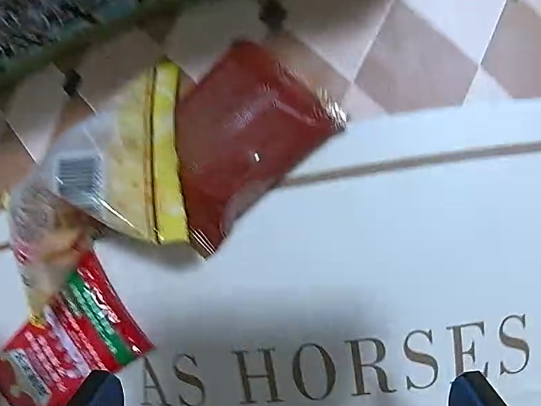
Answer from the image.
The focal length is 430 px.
How far does the dark red packet at <251, 121> lie from the point of view of this shot? About 6.9 in.
What's the grasp width for the dark red packet at <251, 121>? About 2.7 in.
